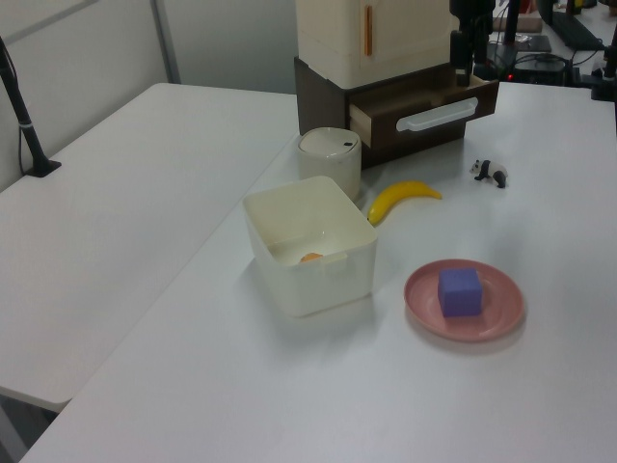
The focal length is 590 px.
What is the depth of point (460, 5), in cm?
95.5
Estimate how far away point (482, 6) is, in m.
0.95
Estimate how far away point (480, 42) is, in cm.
106.1
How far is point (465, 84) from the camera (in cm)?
101.7
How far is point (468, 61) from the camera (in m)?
0.99
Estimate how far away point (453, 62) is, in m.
0.98
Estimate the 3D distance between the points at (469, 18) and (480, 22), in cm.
4.9
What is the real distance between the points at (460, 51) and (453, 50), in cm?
1.2
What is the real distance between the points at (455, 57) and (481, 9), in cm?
8.3
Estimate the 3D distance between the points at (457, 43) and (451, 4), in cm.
6.9
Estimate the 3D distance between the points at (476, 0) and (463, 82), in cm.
13.5
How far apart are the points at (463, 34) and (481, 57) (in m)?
0.14
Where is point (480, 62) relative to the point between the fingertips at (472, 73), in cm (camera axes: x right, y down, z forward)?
2.1, -2.8, 2.5
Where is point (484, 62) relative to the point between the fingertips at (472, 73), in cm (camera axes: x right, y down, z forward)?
2.7, -2.7, 2.2
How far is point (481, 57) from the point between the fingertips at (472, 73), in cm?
4.5
